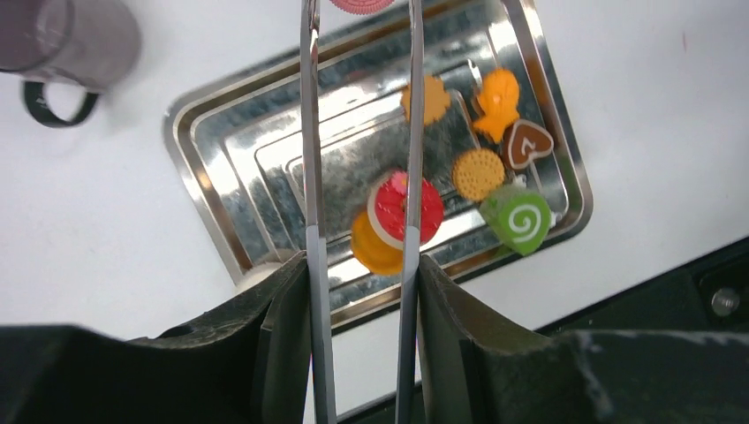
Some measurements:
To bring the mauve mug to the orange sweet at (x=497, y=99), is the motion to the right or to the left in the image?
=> right
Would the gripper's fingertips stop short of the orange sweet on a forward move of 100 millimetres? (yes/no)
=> yes
